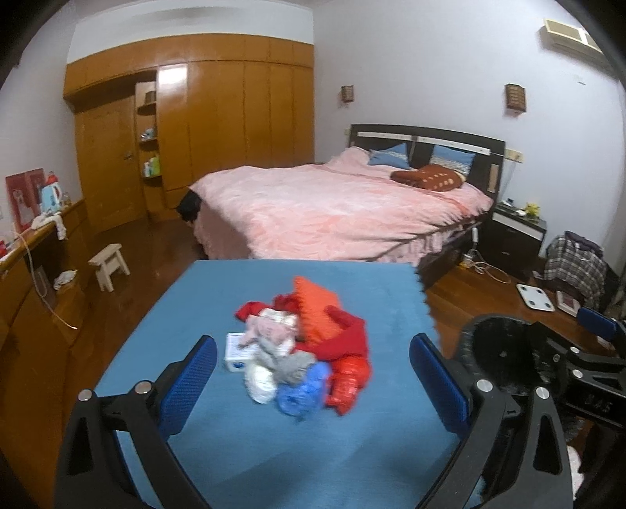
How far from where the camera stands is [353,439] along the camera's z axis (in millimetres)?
233

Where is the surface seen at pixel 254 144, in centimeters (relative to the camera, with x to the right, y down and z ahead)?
(-80.0, -166.9, 290.2)

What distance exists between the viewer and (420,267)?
43.73 inches

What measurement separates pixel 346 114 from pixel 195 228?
242.3 cm

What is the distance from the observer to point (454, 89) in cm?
150.6

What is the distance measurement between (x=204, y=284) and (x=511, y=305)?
1658 mm

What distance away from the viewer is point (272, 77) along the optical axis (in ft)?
8.32

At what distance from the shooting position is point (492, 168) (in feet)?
4.97

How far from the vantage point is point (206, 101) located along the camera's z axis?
2.23 meters

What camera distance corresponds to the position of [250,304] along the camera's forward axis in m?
0.41

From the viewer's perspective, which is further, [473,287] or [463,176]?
[463,176]

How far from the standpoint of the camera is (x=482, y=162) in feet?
5.12

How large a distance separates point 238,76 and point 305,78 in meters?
1.07

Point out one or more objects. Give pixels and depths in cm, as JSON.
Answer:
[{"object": "pink-covered bed", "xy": [333, 203], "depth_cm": 98.5}, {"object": "blue cloth-covered tabletop", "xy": [219, 298], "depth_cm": 48.3}, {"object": "white box", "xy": [234, 348], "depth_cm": 32.8}]

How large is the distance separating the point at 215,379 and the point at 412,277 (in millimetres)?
479

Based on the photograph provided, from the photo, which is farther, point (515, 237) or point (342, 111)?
point (342, 111)

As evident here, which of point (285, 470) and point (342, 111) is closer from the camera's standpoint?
point (285, 470)

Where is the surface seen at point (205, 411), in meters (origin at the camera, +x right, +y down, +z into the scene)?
(-0.145, 0.196, 0.259)
